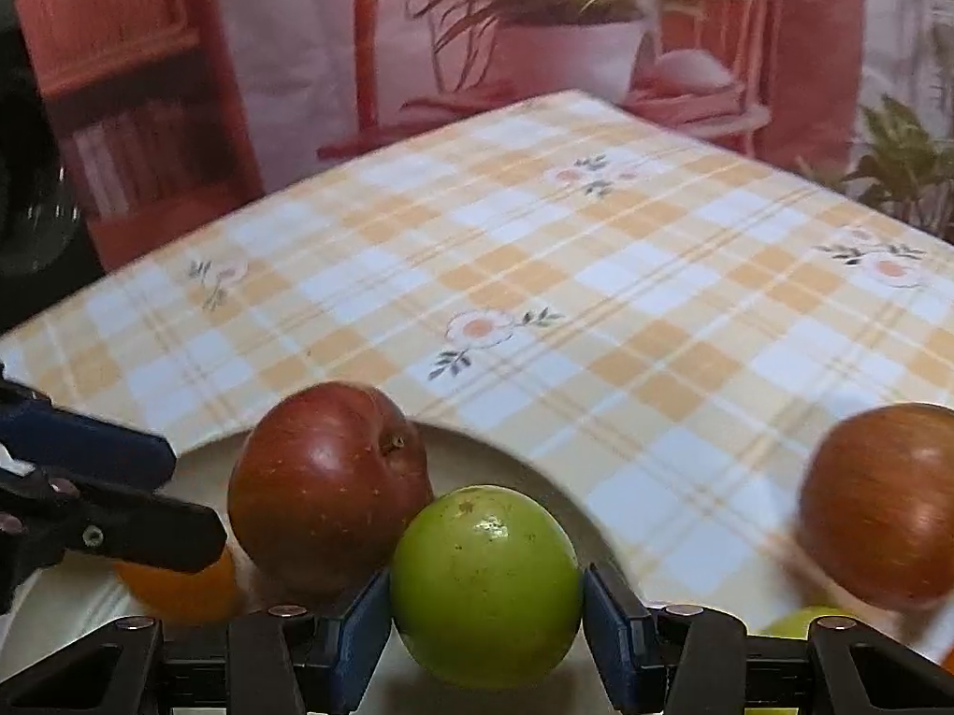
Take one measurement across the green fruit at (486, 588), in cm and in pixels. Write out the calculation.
True span ≈ 4.3 cm
Opposite edges: (486, 484), (486, 690)
Apparent span = 690 - 484 = 206 px
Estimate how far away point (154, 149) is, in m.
0.601
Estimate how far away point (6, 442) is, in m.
0.167
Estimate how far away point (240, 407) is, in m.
0.295
